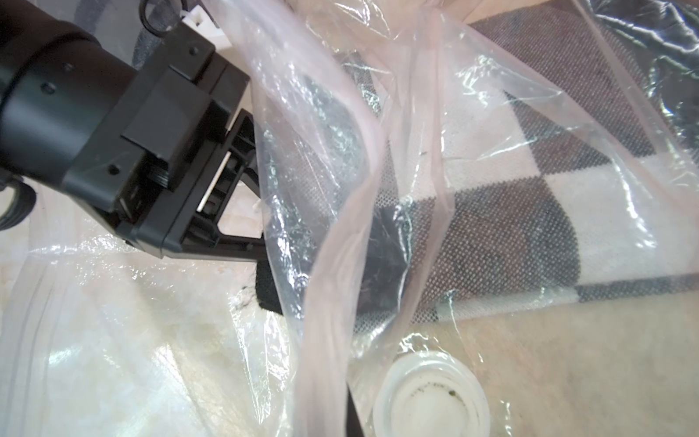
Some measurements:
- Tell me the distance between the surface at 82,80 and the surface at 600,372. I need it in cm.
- 32.1 cm
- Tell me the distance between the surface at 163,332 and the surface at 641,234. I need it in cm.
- 32.3 cm
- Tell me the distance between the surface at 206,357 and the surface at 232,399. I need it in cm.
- 3.8 cm
